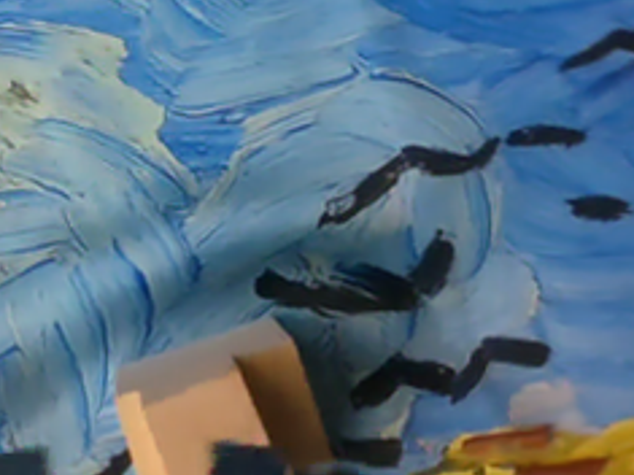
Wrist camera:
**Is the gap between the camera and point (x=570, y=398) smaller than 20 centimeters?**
no

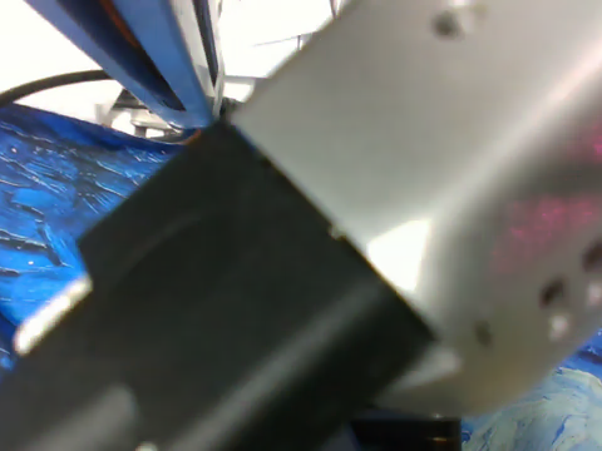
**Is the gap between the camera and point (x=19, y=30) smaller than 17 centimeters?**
no

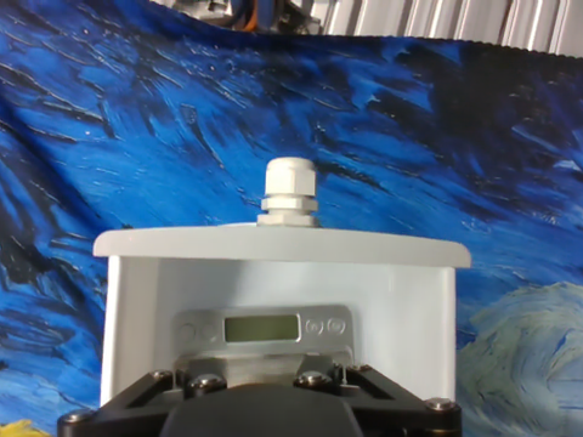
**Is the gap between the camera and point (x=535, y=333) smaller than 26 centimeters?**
no

